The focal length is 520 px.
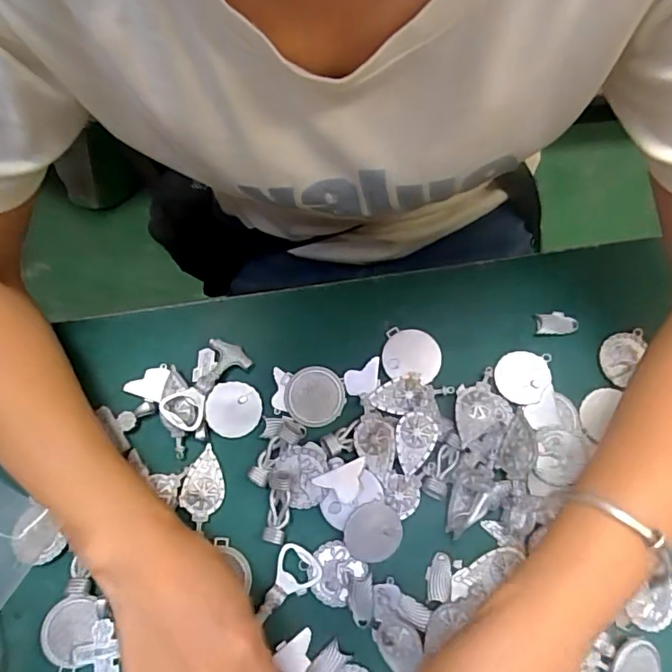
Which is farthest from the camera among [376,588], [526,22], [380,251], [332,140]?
[380,251]

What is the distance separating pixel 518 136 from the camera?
0.26m

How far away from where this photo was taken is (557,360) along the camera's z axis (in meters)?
0.36

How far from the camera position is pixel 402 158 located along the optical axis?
0.883 ft

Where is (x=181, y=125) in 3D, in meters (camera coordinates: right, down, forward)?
(-0.079, -0.108, 0.264)

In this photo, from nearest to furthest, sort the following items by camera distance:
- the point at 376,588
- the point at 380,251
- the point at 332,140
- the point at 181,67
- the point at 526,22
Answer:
1. the point at 526,22
2. the point at 181,67
3. the point at 332,140
4. the point at 376,588
5. the point at 380,251

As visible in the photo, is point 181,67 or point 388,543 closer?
point 181,67

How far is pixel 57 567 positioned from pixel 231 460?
0.13m

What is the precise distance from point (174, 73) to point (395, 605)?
1.048 feet

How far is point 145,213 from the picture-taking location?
128.2 cm

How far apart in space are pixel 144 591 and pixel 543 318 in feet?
1.00

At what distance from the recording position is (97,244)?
3.794 feet

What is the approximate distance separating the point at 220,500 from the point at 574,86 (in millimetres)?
307

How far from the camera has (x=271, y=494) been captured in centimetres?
33.6

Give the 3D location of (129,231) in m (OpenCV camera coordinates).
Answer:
(-0.496, -0.252, 1.242)

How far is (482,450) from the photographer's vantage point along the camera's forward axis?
33.9 centimetres

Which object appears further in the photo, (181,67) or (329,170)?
(329,170)

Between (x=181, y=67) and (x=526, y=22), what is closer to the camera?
(x=526, y=22)

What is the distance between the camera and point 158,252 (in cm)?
130.7

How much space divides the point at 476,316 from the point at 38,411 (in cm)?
28.5

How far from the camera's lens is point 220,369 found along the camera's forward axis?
36.0 centimetres

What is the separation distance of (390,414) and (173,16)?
0.832 feet

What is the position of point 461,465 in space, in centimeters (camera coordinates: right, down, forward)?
(8.2, 8.5, 33.7)
